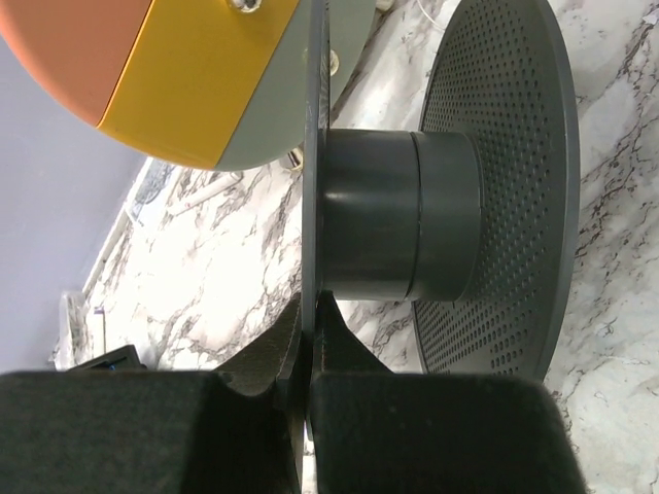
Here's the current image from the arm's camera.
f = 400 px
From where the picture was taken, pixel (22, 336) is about 0.644 m away.
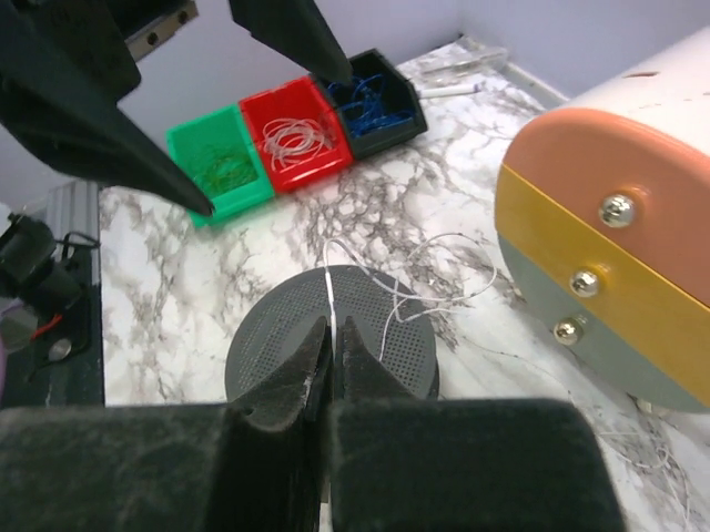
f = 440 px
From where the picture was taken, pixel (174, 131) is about 0.664 m away.
